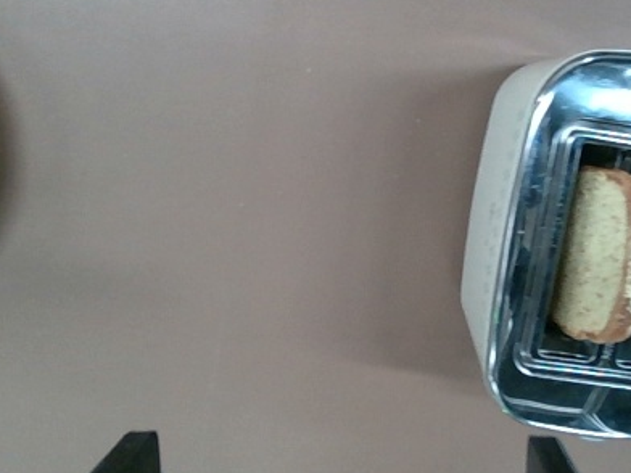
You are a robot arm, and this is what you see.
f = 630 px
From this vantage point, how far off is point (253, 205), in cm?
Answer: 57.5 centimeters.
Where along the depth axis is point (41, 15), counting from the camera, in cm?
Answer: 56.0 centimeters.
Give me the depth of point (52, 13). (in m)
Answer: 0.558 meters.
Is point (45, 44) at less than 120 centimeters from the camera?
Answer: Yes.
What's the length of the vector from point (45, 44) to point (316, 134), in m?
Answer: 0.246 meters.
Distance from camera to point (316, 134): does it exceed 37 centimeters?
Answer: Yes.
